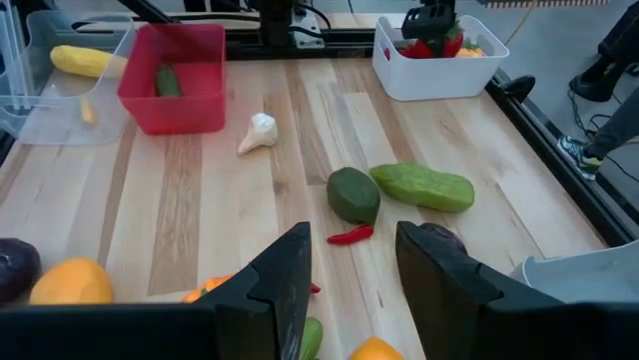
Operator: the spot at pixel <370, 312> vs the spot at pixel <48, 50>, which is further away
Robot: The spot at pixel <48, 50>.
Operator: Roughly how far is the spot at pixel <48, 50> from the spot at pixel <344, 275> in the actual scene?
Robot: 54.3 cm.
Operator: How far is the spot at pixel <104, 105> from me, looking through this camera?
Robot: 39.9 cm.
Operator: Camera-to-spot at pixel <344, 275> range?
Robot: 34.4 cm.
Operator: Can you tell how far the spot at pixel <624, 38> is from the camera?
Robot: 212.1 cm.
